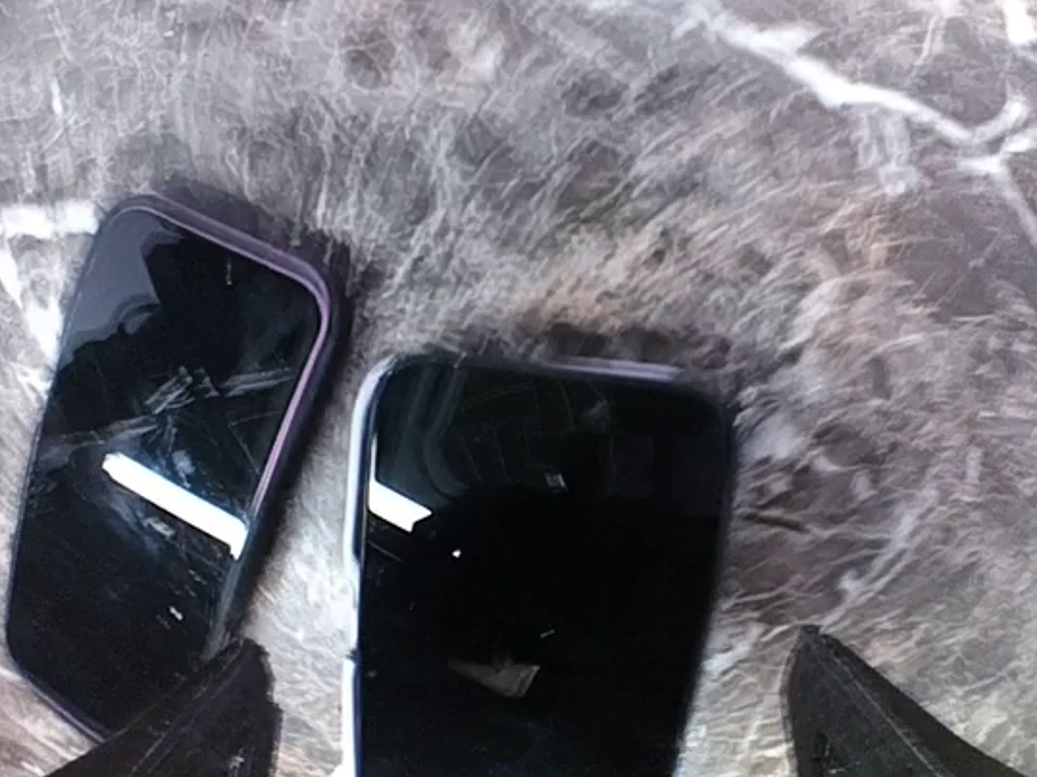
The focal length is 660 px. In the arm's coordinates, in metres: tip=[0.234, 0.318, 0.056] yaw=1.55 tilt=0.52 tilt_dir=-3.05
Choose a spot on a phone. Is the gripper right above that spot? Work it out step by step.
Phone: at (199, 337)
Going straight down, the gripper lands at: (543, 625)
Error right in the picture ≈ -0.077 m
Error up in the picture ≈ 0.057 m
Picture right, in the arm's axes = (cos(yaw), sin(yaw)) = (cos(1.55), sin(1.55)) = (0.021, 1.000)
Picture up, in the arm's axes = (-sin(yaw), cos(yaw)) = (-1.000, 0.021)
Move = error right * picture right + error up * picture up = -0.077 * (0.021, 1.000) + 0.057 * (-1.000, 0.021) = (-0.059, -0.076) m
New position = tip + move = (0.234, 0.318) + (-0.059, -0.076) = (0.175, 0.242) m
Distance to move = sqrt((-0.059)^2 + (-0.076)^2) = 0.096 m
Lined up (within 0.02 m)? 0.096 >= 0.02, so no
